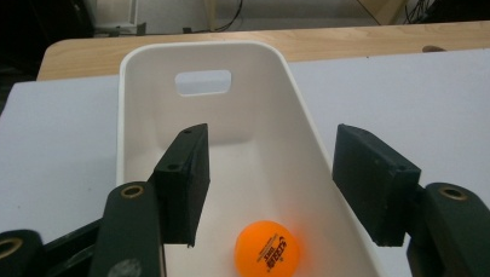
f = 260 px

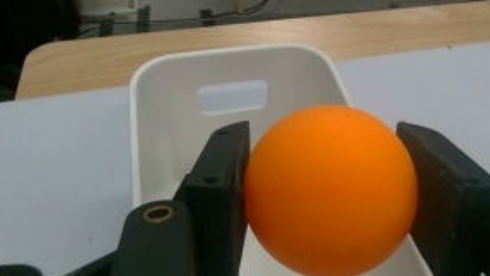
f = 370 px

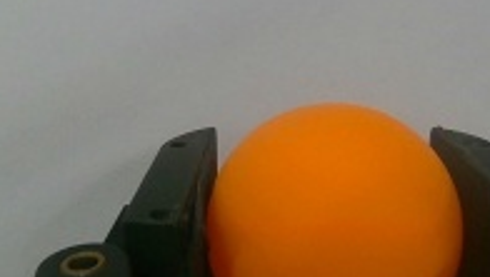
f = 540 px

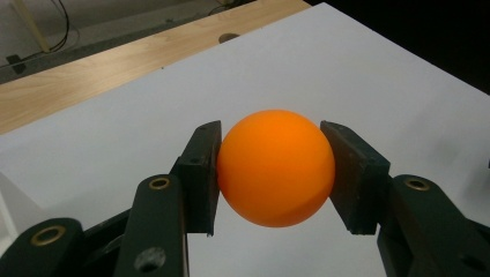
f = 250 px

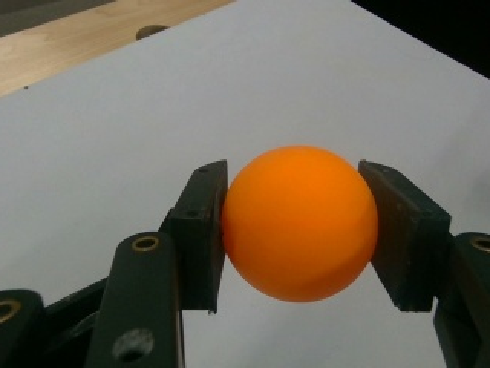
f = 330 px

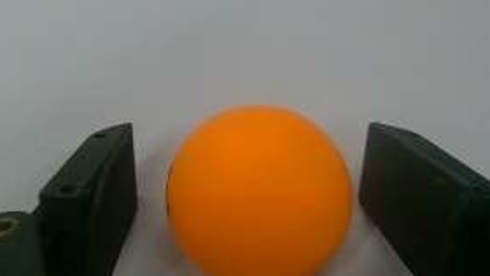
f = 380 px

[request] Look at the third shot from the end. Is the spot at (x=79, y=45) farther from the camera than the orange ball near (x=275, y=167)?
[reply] Yes.
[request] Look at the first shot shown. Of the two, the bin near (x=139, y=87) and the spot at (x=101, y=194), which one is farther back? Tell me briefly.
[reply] It's the spot at (x=101, y=194).
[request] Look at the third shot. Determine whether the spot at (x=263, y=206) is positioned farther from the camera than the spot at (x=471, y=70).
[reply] No.
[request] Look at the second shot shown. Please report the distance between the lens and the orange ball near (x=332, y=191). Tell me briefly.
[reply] I'd estimate 3.0 inches.
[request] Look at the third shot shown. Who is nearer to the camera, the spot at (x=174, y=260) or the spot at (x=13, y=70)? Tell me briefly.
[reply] The spot at (x=174, y=260) is closer to the camera.
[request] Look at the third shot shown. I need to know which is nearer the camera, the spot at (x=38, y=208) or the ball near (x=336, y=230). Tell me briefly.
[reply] I'd say the ball near (x=336, y=230).
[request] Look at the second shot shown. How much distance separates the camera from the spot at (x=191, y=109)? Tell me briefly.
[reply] The camera is 8.6 inches from the spot at (x=191, y=109).
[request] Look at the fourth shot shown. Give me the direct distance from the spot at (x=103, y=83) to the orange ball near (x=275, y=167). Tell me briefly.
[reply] About 13.6 inches apart.
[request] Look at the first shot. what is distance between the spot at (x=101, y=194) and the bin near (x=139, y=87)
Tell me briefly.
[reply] Looks like 3.7 inches.
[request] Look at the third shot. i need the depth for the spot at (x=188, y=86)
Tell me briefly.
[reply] 5.1 inches, roughly.
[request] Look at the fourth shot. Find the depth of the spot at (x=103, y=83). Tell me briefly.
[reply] Approximately 13.5 inches.
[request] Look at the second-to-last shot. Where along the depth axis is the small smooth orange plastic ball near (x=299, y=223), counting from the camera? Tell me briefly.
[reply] 3.1 inches.
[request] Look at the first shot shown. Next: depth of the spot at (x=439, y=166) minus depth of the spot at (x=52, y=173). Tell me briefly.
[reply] 1.6 inches more distance.
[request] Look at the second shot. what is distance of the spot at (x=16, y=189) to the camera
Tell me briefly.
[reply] 10.3 inches from the camera.
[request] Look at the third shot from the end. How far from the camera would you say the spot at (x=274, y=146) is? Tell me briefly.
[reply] Depth: 3.2 inches.
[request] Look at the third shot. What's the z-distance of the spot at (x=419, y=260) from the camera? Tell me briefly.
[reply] Maybe 2.6 inches.
